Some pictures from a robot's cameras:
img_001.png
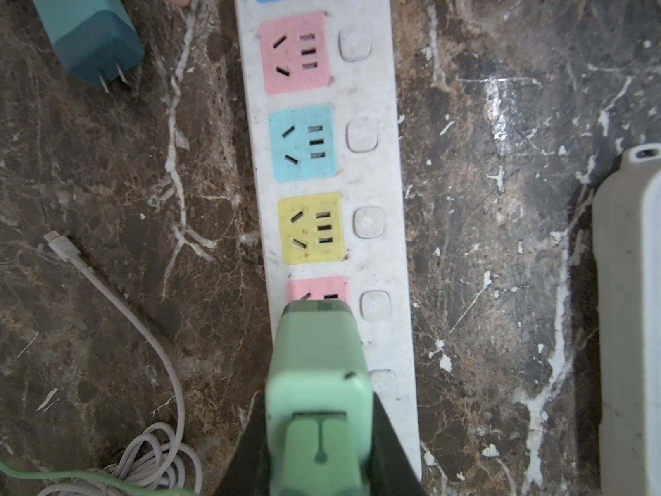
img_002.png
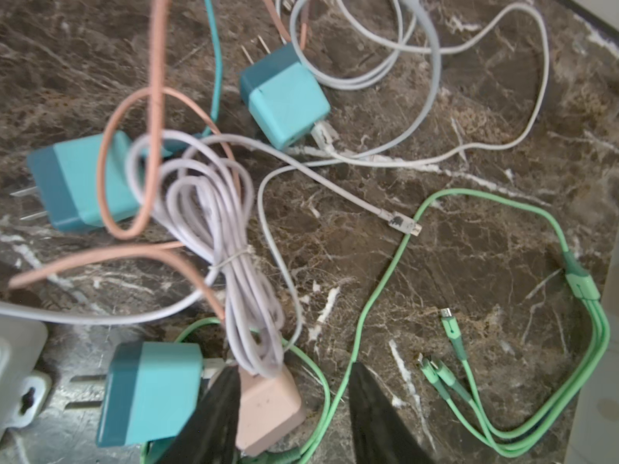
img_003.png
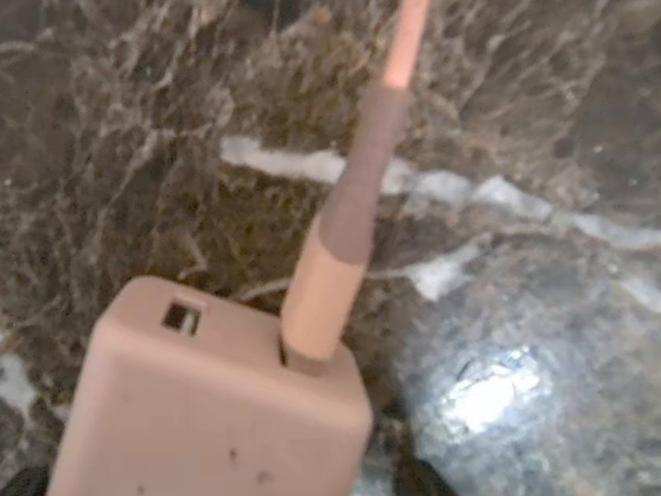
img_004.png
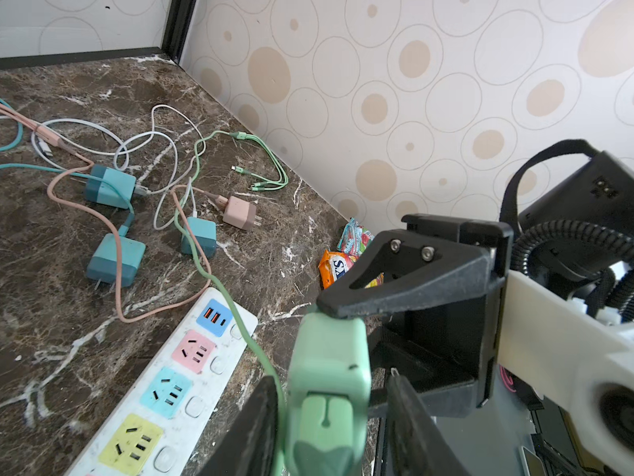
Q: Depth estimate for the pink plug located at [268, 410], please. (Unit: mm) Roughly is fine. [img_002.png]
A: It's roughly 136 mm from the lens.
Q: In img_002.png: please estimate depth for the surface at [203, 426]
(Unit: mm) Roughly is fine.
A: I'd say 65 mm.
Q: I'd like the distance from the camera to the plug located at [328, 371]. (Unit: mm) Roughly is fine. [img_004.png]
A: Somewhere near 81 mm.
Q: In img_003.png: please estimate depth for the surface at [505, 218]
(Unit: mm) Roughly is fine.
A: 96 mm or so.
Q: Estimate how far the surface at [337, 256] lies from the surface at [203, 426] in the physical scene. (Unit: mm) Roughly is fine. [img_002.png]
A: Just about 132 mm.
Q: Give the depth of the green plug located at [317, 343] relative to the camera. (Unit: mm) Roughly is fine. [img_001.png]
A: I'd estimate 74 mm.
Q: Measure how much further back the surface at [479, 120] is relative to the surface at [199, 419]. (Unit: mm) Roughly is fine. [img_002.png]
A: My estimate is 148 mm.
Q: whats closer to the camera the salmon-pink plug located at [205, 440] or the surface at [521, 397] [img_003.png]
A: Closer: the salmon-pink plug located at [205, 440]
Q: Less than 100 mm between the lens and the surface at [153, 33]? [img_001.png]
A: No.
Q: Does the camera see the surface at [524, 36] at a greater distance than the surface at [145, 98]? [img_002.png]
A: Yes.
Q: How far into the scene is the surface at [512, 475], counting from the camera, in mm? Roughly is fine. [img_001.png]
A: Close to 187 mm.
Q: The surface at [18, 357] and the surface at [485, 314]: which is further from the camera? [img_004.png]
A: The surface at [18, 357] is farther.
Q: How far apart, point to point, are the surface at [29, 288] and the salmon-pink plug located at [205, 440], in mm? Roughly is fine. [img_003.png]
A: I get 45 mm.
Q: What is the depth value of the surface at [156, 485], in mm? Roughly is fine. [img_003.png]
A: The depth is 70 mm.
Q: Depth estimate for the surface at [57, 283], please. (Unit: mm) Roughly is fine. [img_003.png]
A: 89 mm from the camera.
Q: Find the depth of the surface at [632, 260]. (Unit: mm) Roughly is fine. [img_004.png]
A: Around 119 mm.
